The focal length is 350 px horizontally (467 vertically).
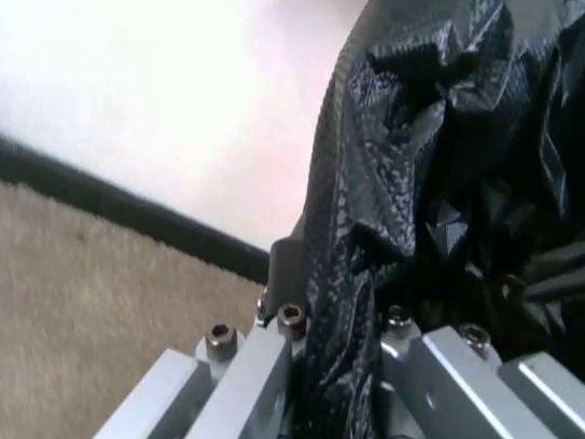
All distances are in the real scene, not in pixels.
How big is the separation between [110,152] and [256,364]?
398 millimetres

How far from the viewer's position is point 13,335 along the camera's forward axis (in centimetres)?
35.4

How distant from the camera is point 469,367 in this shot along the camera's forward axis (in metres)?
0.073

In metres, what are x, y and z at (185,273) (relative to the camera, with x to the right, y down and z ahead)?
(-0.150, 0.058, 0.492)

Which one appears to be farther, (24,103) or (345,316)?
(24,103)

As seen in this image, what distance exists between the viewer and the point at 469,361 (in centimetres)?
7.4

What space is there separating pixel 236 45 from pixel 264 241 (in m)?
0.224

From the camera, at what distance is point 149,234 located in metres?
0.480

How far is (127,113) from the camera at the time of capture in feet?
1.248

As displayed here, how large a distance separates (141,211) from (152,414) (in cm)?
42.7

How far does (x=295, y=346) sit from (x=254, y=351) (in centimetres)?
1.5

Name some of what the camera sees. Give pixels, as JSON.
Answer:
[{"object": "bag", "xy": [456, 188]}]

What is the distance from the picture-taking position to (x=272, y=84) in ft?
1.193

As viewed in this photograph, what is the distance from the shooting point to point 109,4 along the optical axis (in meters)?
0.315

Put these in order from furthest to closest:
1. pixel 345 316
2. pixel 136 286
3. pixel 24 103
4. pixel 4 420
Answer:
1. pixel 136 286
2. pixel 24 103
3. pixel 4 420
4. pixel 345 316

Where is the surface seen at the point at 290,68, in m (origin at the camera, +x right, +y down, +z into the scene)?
(-0.001, -0.114, 0.355)

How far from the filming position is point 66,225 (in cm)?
43.2
